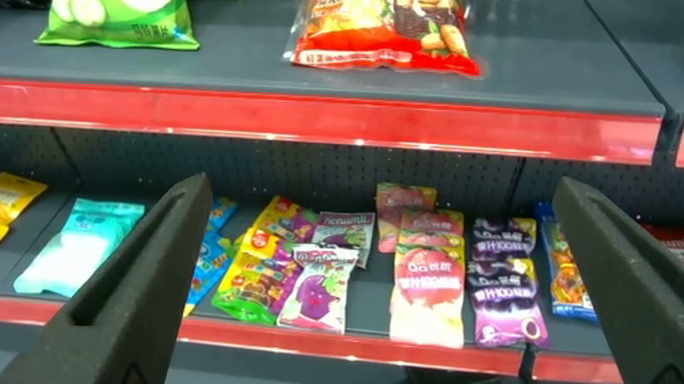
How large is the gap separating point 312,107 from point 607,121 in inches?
9.92

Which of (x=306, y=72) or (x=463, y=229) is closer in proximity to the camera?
(x=306, y=72)

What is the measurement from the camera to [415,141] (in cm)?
39.1

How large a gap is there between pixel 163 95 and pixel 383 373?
0.815 m

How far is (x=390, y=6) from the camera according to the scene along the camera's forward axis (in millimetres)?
413

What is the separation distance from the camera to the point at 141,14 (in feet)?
1.463

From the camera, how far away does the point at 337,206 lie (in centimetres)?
88.5

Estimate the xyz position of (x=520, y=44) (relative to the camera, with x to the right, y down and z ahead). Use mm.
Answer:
(188, -156, 473)

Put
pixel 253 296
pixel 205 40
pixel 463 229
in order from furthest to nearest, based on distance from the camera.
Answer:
1. pixel 463 229
2. pixel 253 296
3. pixel 205 40

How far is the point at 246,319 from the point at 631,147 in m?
0.545

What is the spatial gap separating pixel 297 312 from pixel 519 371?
1.141 feet

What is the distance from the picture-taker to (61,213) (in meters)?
0.884

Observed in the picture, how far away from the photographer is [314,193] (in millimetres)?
883

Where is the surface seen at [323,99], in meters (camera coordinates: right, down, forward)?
(-0.016, -0.080, 0.393)

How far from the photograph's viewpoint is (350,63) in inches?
16.86

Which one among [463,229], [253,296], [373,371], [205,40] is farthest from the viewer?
[373,371]

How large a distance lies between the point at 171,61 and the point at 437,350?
522mm

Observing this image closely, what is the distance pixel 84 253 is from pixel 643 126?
815 millimetres

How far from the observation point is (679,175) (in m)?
0.757

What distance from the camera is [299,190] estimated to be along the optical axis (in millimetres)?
884

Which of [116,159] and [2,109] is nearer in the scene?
[2,109]

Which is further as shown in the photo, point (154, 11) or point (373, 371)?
point (373, 371)

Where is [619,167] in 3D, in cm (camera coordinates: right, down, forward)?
(48.0, -4.2, 76.2)
